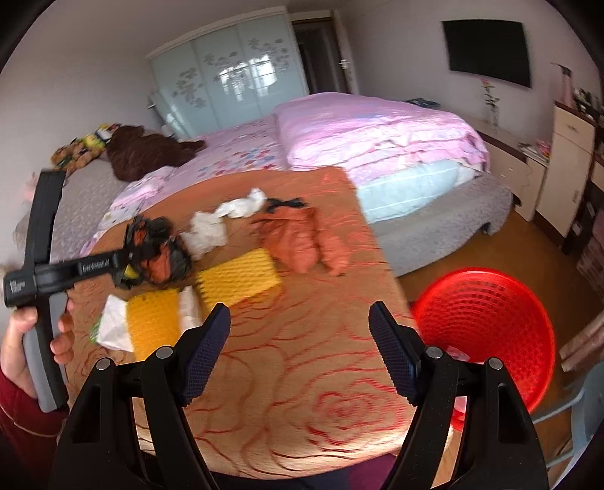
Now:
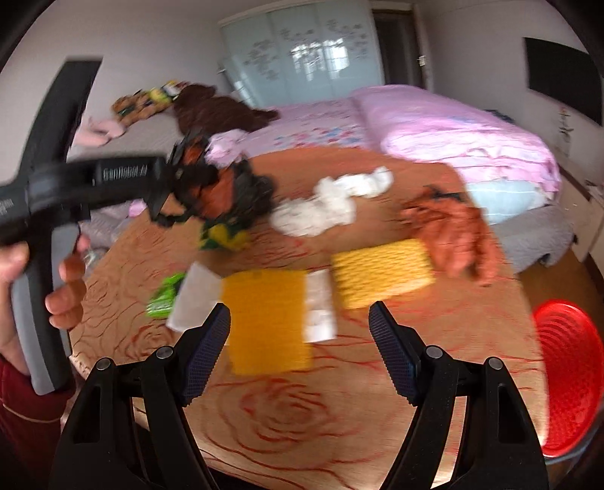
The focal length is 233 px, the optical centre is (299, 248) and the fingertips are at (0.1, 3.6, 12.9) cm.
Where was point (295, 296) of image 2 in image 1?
[169, 309]
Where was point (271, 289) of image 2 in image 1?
[153, 306]
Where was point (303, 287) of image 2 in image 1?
[176, 301]
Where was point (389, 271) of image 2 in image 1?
[237, 278]
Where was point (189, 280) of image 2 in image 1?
[107, 308]
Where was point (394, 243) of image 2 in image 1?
[243, 255]
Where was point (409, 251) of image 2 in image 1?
[255, 258]
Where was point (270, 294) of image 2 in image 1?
[153, 310]
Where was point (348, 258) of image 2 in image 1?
[206, 274]
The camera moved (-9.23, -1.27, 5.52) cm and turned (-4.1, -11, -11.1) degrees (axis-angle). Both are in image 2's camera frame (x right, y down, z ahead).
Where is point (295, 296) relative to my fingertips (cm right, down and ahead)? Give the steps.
In image 1: (169, 309)
Lens distortion: too large to triangulate
Depth by eye ≈ 16.5 cm
Right of the camera = (x − centre x) × depth ÷ focal length = (295 − 299) × 16.5 ÷ 233 = -0.3 cm
Down from the camera = (y − centre y) × depth ÷ focal length = (296 − 248) × 16.5 ÷ 233 = 3.4 cm
Offset = (right, down, depth) − fingertips = (-0.3, 3.4, 16.5) − (0.1, 3.6, 12.9) = (-0.4, -0.2, 3.6) cm
If I closed now, would that point be between the fingertips? no
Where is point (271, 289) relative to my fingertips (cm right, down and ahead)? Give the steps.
In image 1: (153, 306)
Lens distortion: too large to triangulate
Depth by eye ≈ 16.6 cm
Right of the camera = (x − centre x) × depth ÷ focal length = (271 − 299) × 16.6 ÷ 233 = -2.0 cm
Down from the camera = (y − centre y) × depth ÷ focal length = (289 − 248) × 16.6 ÷ 233 = 2.9 cm
Offset = (right, down, depth) − fingertips = (-2.0, 2.9, 16.6) − (0.1, 3.6, 12.9) = (-2.1, -0.7, 3.7) cm
If I closed now, would that point be between the fingertips? no
